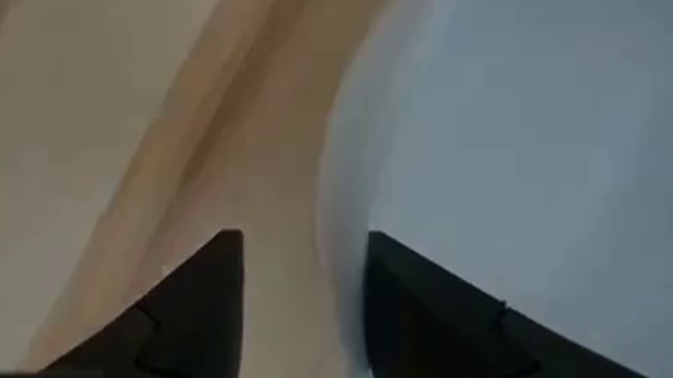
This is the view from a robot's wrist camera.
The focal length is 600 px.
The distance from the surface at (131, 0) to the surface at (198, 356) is eleven centimetres.
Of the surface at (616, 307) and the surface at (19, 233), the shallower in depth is the surface at (19, 233).
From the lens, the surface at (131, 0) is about fourteen centimetres away.
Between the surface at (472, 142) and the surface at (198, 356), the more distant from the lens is the surface at (472, 142).
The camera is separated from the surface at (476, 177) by sixteen centimetres.
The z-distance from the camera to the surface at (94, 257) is fifteen centimetres.
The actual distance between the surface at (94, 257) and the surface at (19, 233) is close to two centimetres.
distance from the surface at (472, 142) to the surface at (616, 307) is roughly seven centimetres
